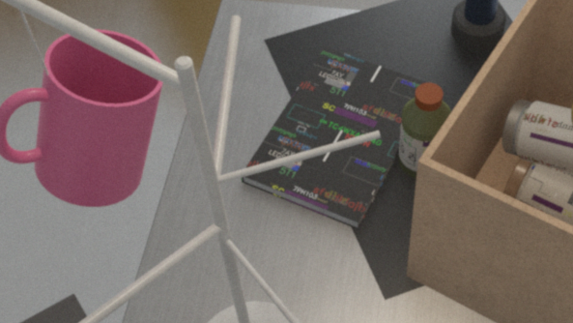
For pixel (54, 44) versus the bottle @ (420, 125), closer to the camera is pixel (54, 44).
Of pixel (415, 233) and pixel (502, 182), the one sitting further away is pixel (502, 182).
The range from the camera to pixel (528, 109) is 937 millimetres.
The photo places pixel (567, 312) at a depth of 847 millimetres.
Looking through the camera, the jar @ (562, 143) is about 909 millimetres away.
Of the two, pixel (121, 195) and pixel (139, 224), the one nearest the camera is pixel (121, 195).
